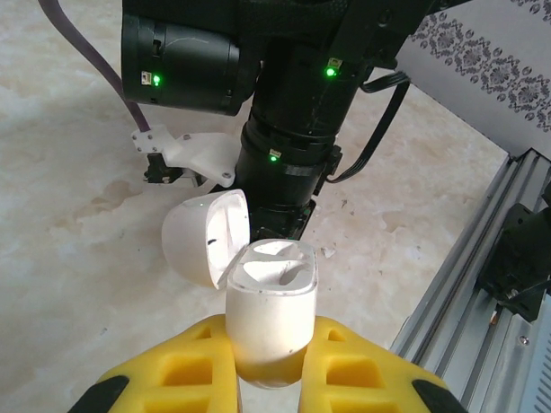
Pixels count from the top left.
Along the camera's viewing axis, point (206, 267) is 7.4 centimetres out.
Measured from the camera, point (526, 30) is 60.1 centimetres away.
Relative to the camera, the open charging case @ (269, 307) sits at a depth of 7.1 centimetres.
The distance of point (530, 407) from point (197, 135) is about 38.8 centimetres.
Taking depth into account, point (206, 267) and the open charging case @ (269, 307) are 1.6 centimetres apart.
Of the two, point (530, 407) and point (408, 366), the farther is point (530, 407).
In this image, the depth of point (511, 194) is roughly 55.5 centimetres.
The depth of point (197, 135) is 26.5 centimetres.
